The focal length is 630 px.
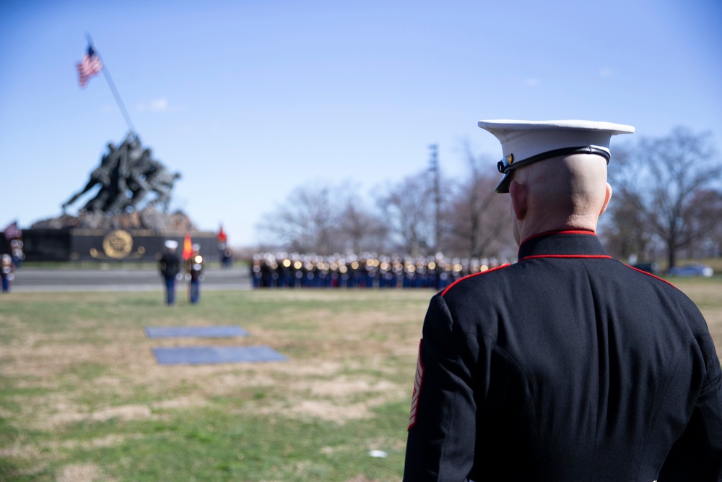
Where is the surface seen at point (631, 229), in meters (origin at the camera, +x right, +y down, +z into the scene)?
(23.64, -1.01, 55.50)

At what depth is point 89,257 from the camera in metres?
48.4

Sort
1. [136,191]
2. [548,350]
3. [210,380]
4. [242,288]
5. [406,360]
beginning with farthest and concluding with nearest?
[136,191]
[242,288]
[406,360]
[210,380]
[548,350]

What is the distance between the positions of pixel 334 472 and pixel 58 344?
747 centimetres

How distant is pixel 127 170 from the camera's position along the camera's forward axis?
53.4 meters

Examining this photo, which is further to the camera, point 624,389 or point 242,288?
point 242,288

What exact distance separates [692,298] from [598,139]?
25.4 metres

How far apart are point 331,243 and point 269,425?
5949 centimetres

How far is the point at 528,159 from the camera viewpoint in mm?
1759

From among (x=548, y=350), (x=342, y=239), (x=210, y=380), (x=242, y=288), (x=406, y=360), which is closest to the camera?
(x=548, y=350)

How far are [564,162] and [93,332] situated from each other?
468 inches

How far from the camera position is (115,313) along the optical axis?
1543cm

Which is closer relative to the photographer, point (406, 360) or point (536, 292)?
point (536, 292)

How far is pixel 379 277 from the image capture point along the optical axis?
30609mm

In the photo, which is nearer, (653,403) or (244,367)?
(653,403)

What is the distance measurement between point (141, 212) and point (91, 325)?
41.4 metres

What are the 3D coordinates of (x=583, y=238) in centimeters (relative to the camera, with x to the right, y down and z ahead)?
(62, -1, 176)

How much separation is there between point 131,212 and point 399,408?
4986 cm

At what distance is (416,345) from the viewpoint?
11.1 m

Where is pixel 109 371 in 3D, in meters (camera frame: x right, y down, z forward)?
(-3.28, 1.70, 8.27)

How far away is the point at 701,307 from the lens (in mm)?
20109

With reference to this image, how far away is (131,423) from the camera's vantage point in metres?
5.96

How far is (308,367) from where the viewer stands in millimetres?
8852
